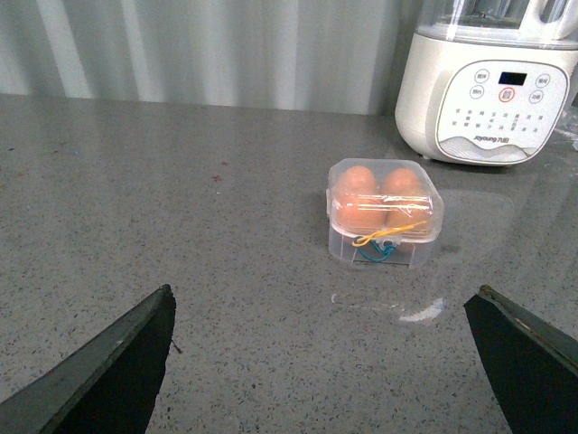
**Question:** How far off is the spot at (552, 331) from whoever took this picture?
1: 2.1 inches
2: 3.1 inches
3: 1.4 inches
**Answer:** 2: 3.1 inches

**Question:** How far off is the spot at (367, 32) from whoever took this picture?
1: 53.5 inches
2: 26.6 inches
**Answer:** 2: 26.6 inches

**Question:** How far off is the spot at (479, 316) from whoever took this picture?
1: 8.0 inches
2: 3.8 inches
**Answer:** 2: 3.8 inches

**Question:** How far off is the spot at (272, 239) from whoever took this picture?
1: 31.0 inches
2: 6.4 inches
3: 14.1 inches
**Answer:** 3: 14.1 inches

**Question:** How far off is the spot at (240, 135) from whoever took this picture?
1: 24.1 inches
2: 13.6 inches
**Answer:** 1: 24.1 inches

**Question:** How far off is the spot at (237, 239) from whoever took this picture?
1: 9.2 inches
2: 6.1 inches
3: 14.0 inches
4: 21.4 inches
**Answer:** 3: 14.0 inches

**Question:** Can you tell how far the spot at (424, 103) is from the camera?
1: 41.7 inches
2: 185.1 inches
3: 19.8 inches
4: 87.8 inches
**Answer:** 3: 19.8 inches

